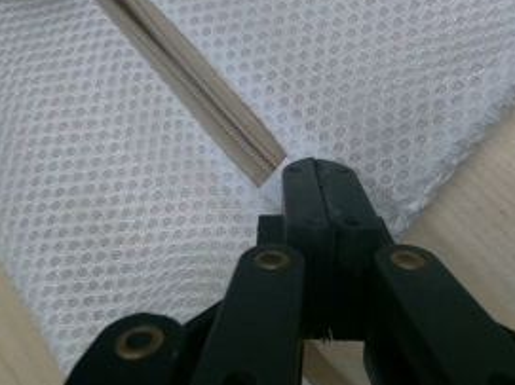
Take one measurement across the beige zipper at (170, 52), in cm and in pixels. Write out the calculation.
Actual size ≈ 1.4 cm
Edges: (153, 68), (187, 38)
Size in pixels = √((187 − 153)² + (68 − 38)²) = 45 px
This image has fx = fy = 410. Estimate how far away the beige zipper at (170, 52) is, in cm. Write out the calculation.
Depth = focal length × actual size / size in pixels = 410 × 1.4 / 45 = 12.8 cm
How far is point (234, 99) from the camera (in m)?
0.12
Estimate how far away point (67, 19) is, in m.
0.14
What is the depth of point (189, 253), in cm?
11.6
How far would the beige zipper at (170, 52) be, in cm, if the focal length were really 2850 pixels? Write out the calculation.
Depth = focal length × actual size / size in pixels = 2850 × 1.4 / 45 = 88.7 cm
